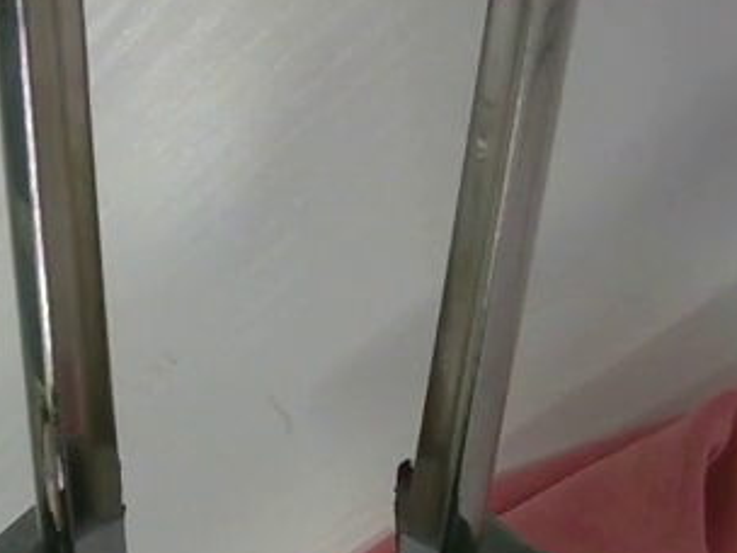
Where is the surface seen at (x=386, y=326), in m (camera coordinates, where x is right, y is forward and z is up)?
(0.003, 0.209, -0.010)

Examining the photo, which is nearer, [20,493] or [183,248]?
[183,248]

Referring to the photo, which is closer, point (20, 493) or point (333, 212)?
point (333, 212)

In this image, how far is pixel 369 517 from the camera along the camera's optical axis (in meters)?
0.226

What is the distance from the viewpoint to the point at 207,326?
0.211m

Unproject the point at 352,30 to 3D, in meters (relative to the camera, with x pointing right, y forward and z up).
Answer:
(-0.003, 0.189, 0.043)

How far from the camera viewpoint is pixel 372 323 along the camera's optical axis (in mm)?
209

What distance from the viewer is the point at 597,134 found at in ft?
0.637

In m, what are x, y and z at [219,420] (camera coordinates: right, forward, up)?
(-0.032, 0.219, -0.031)

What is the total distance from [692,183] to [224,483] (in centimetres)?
11.2

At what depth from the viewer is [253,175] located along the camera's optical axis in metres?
0.200

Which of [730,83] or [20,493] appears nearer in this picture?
[730,83]

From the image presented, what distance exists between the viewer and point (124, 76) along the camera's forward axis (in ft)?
0.636

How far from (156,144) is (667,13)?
0.093m

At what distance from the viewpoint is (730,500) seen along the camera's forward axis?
0.601ft

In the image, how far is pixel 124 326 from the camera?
0.212 meters

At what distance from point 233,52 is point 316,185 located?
0.029m

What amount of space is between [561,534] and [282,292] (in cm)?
7.0

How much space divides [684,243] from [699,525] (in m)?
0.054

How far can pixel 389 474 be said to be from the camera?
221mm

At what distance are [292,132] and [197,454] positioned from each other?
0.074 meters
